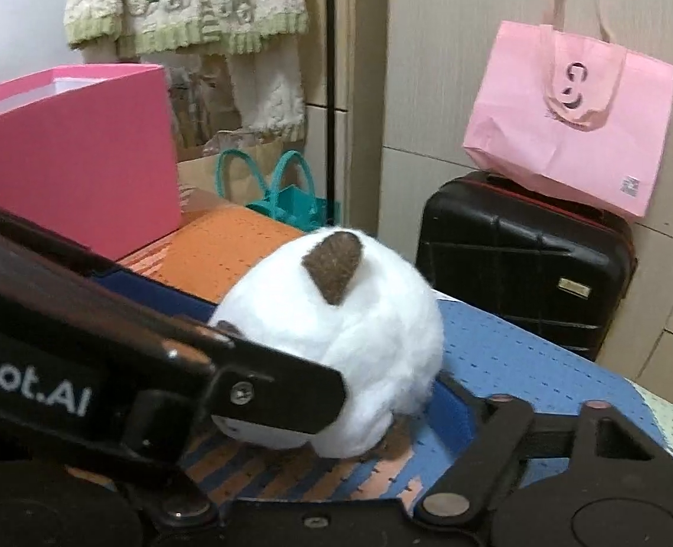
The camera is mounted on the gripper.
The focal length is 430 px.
the spot at (81, 102) depth value = 189 mm
camera-to-spot at (26, 78) distance = 296 mm
range to the spot at (85, 43) = 697 mm
the spot at (11, 28) distance from lens = 928 mm
farther from camera (the spot at (429, 6) vs the spot at (312, 7)) = The spot at (312, 7)
Euclidean distance the spot at (85, 43) to the spot at (26, 78) = 544 mm
